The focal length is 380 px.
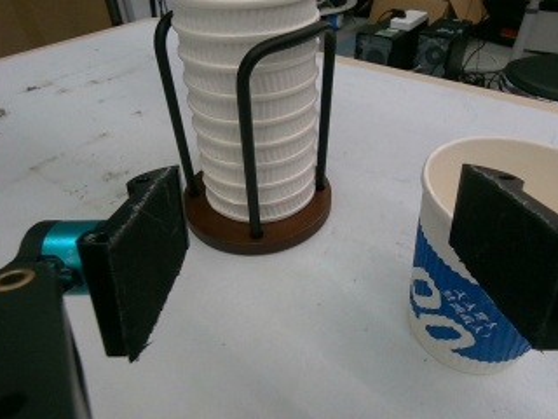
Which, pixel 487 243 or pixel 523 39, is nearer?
pixel 487 243

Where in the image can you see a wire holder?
[257,217]

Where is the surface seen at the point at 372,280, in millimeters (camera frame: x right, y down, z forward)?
(55, 42, 222)

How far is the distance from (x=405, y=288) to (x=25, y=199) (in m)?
0.283

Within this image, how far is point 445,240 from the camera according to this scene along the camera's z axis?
13.8 cm

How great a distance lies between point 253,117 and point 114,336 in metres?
0.144

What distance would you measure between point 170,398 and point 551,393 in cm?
17.6

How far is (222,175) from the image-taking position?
0.230 meters

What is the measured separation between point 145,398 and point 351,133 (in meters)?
0.272

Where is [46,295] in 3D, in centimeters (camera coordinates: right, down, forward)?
(-3.8, 1.4, 6.3)

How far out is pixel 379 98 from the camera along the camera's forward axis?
0.409 meters

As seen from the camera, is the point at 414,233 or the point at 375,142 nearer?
the point at 414,233

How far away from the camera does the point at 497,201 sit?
0.295 feet

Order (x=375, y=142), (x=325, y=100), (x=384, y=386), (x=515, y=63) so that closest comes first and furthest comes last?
(x=384, y=386) < (x=325, y=100) < (x=375, y=142) < (x=515, y=63)

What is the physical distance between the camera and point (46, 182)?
0.309 m

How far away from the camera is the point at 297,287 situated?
22.1 centimetres

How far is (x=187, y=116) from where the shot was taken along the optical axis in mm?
392

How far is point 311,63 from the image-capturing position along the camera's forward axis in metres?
0.201
